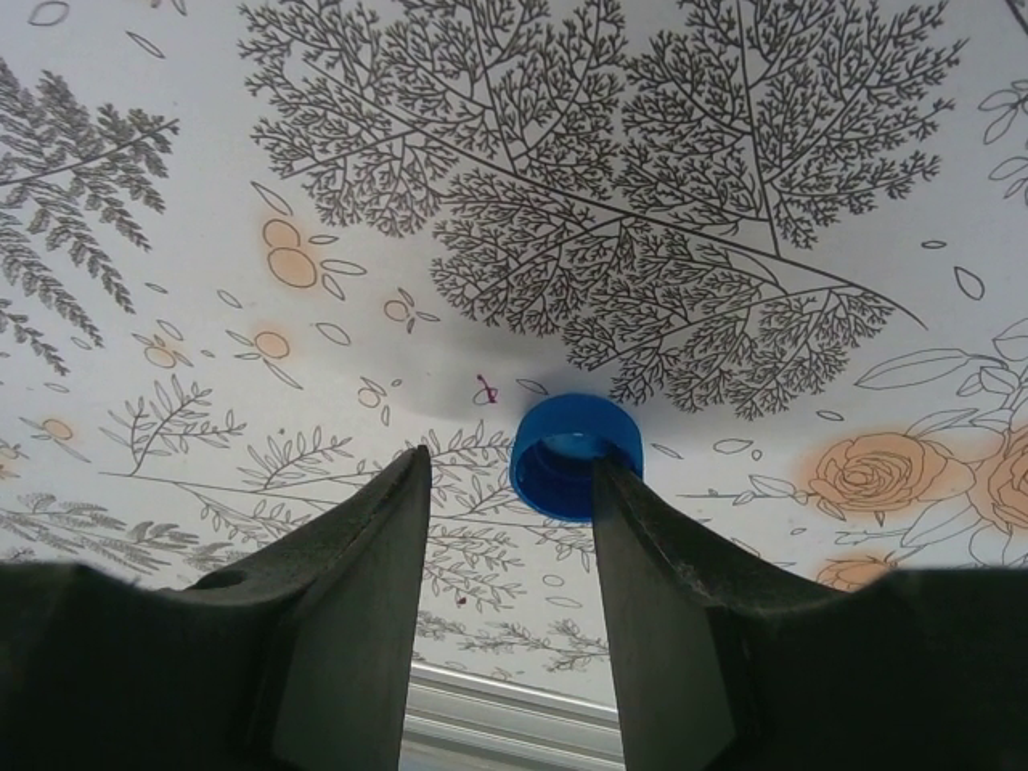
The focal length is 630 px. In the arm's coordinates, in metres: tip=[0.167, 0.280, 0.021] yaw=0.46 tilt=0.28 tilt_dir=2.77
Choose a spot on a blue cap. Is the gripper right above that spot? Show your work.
Blue cap: pixel (571, 448)
Spot straight below the gripper: (510, 460)
Error right in the picture ≈ 0.013 m
Error up in the picture ≈ -0.001 m
Picture right, in the arm's axes = (cos(yaw), sin(yaw)) = (cos(0.46), sin(0.46)) = (0.896, 0.444)
Picture up, in the arm's axes = (-sin(yaw), cos(yaw)) = (-0.444, 0.896)
Move = error right * picture right + error up * picture up = 0.013 * (0.896, 0.444) + (-0.001) * (-0.444, 0.896) = (0.012, 0.005) m
New position = tip + move = (0.167, 0.280) + (0.012, 0.005) = (0.179, 0.285) m
Length of the move = sqrt(0.012^2 + 0.005^2) = 0.013 m
Lined up (within 0.02 m)? 0.013 < 0.02, so yes
